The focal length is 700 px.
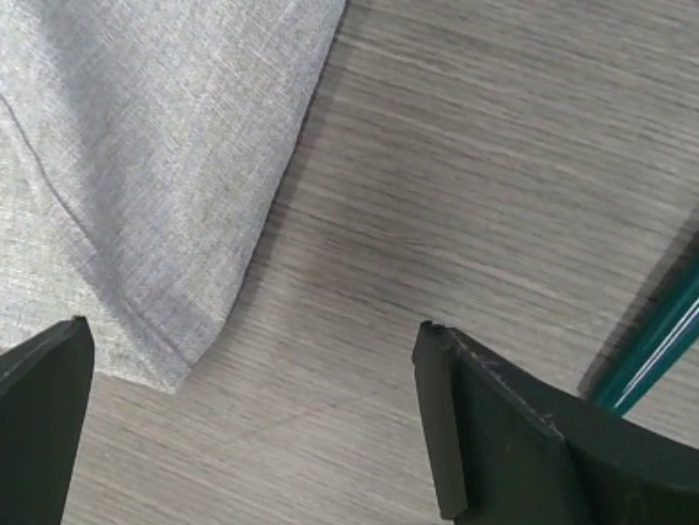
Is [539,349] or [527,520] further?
[539,349]

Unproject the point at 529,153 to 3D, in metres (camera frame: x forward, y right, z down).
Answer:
(0.215, 0.053, -0.032)

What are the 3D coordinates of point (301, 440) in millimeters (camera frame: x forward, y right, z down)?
(232, -16, 59)

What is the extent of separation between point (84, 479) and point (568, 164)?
0.194 metres

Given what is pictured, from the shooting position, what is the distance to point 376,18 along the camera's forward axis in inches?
8.40

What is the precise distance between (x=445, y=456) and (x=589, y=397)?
99 mm

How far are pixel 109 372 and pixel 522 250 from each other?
0.141 m

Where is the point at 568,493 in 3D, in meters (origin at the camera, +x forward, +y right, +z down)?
(0.084, 0.025, 0.027)

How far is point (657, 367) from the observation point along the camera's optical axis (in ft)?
0.691

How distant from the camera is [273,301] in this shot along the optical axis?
22.7 cm

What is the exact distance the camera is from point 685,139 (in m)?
0.211

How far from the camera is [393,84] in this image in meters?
0.215

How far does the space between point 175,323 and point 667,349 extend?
14.5 cm

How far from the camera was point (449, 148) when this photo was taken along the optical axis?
0.710 feet

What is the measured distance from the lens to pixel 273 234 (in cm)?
22.4

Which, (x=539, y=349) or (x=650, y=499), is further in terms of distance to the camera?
(x=539, y=349)

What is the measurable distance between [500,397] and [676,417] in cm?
14.0

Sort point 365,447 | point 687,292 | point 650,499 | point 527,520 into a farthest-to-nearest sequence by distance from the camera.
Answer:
point 365,447 → point 687,292 → point 527,520 → point 650,499

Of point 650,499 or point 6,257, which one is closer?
point 650,499

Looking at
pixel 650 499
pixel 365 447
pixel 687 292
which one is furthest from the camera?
pixel 365 447

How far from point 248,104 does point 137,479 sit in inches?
5.34

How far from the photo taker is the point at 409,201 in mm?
219

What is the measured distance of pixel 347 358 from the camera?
22.7 cm
